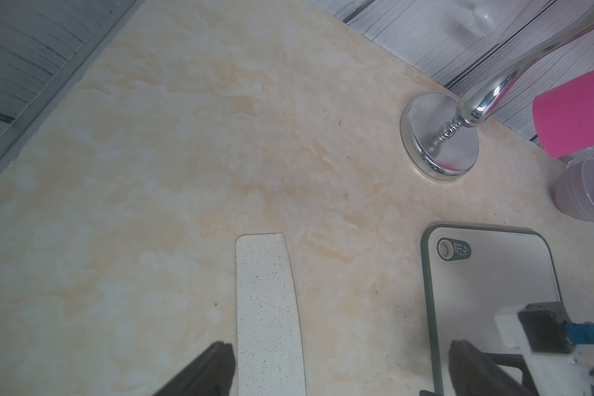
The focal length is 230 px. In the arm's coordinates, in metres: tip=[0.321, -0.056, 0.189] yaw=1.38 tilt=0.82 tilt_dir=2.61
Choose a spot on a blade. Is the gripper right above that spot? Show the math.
Blade: at (267, 320)
Where the gripper would land: (274, 303)
Gap right in the picture: about -0.006 m
Gap up in the picture: about -0.015 m
Picture right, in the arm's axes = (cos(yaw), sin(yaw)) = (cos(1.38), sin(1.38)) = (0.190, 0.982)
Picture up, in the arm's axes = (-sin(yaw), cos(yaw)) = (-0.982, 0.190)
Move = gap right * picture right + gap up * picture up = -0.006 * (0.190, 0.982) + (-0.015) * (-0.982, 0.190) = (0.014, -0.009) m
Target = tip + move = (0.321, -0.056) + (0.014, -0.009) = (0.335, -0.065) m
Distance to move = sqrt(0.014^2 + (-0.009)^2) = 0.017 m
Lined up (within 0.02 m)? 0.017 < 0.02, so yes
